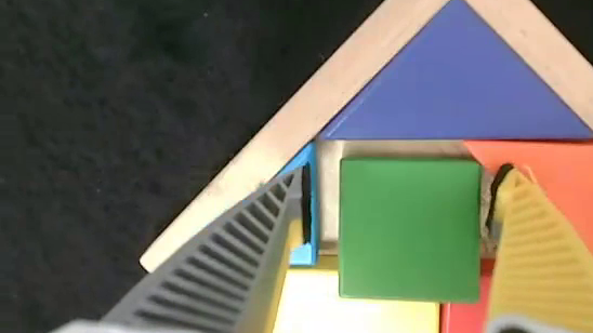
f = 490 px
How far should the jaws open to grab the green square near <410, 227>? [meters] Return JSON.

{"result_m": 0.036}

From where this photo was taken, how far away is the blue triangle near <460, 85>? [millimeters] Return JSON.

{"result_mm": 122}

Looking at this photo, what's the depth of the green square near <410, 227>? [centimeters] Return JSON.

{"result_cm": 12.8}

